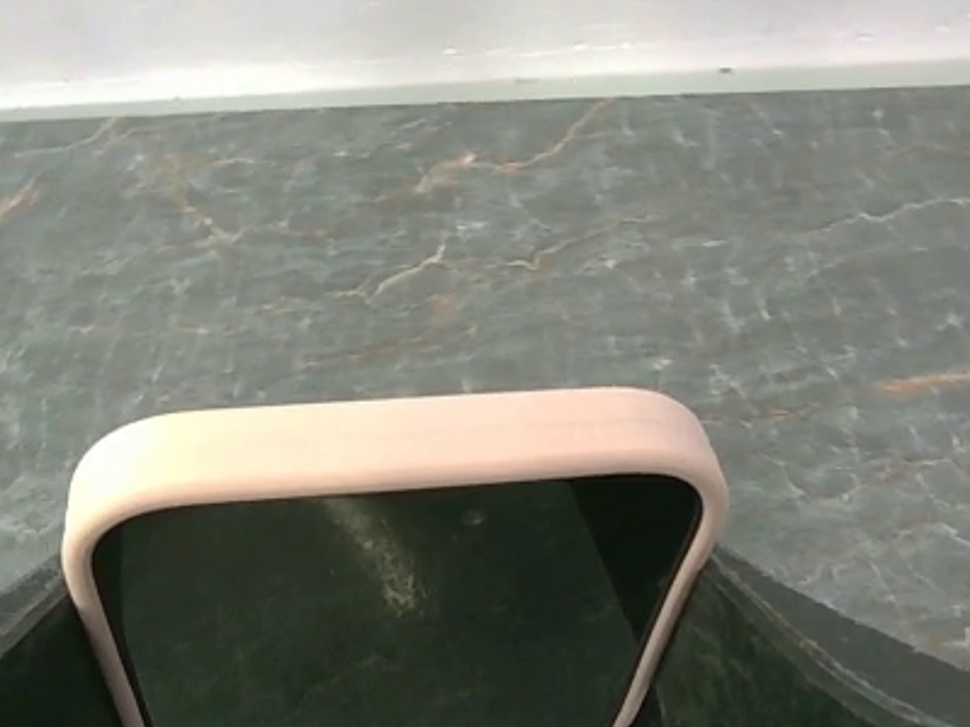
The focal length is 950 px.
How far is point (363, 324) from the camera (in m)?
0.438
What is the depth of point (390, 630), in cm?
11.9
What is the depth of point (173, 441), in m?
0.102
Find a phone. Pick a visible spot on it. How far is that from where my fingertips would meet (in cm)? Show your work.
Where the fingertips would meet: at (401, 538), depth ≈ 14.9 cm
Phone: at (382, 621), depth ≈ 11.7 cm
Ahead = object depth − fingertip depth = 11.7 − 14.9 = -3.2 cm
Right of the fingertips ≈ -0.2 cm
Down from the fingertips ≈ 0.6 cm
Total distance = √(ahead² + right² + down²) = √((-3.2)² + (-0.2)² + 0.6²) = 3.3 cm
